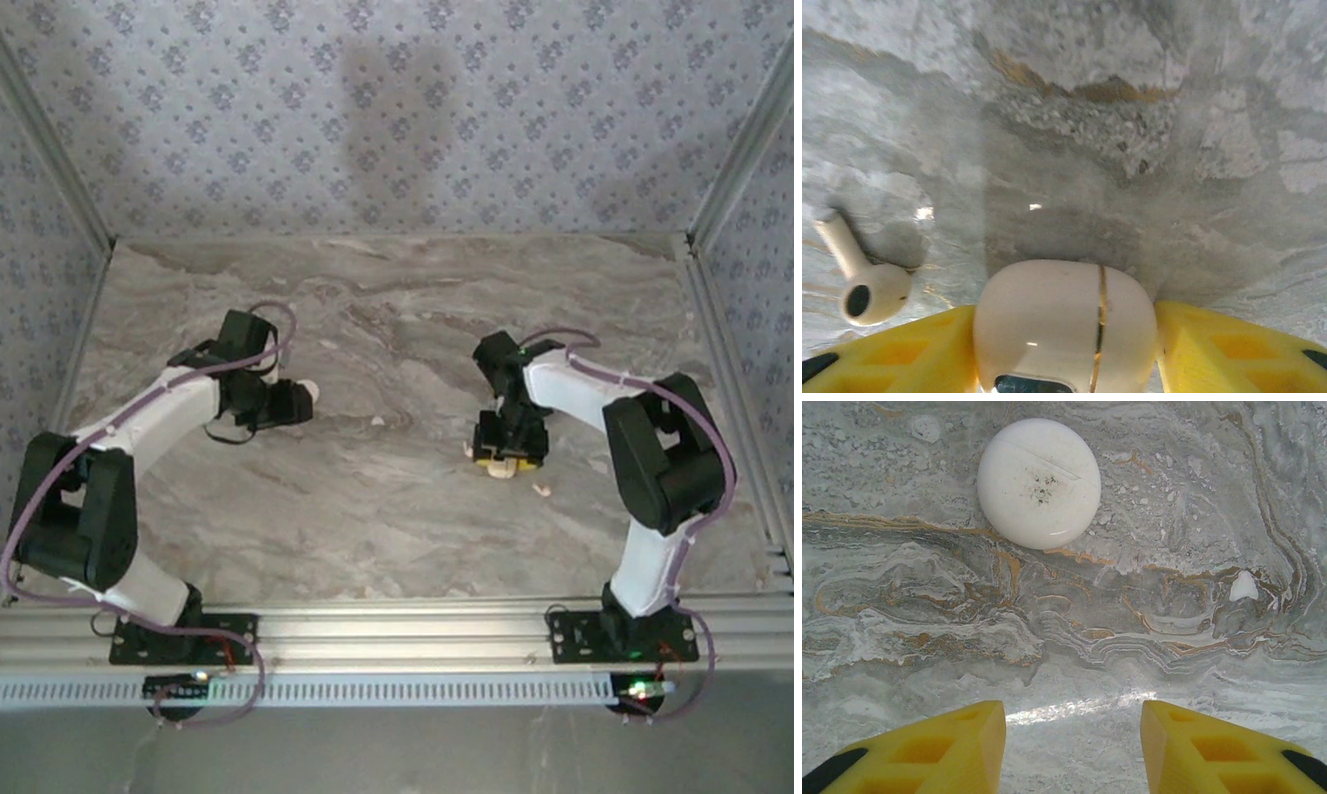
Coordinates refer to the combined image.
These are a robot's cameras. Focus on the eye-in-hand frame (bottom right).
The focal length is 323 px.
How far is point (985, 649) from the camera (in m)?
0.144
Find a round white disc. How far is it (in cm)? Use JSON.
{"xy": [1038, 483], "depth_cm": 12.1}
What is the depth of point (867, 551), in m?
0.124
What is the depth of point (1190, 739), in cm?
6.7
